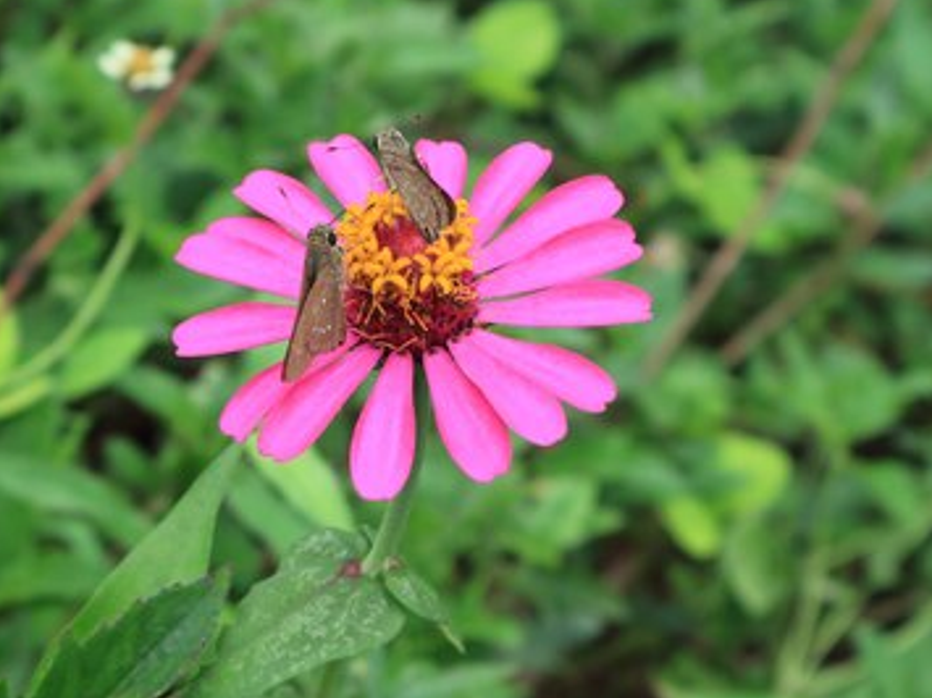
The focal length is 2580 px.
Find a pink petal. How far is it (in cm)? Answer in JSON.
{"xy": [565, 261], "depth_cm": 30.5}
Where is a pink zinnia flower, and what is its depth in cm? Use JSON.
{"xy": [421, 305], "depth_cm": 30.4}
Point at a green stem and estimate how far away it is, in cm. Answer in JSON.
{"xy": [334, 667], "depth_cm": 30.4}
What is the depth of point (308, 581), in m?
0.30
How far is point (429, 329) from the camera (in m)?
0.30
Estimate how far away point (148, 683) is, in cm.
30.0
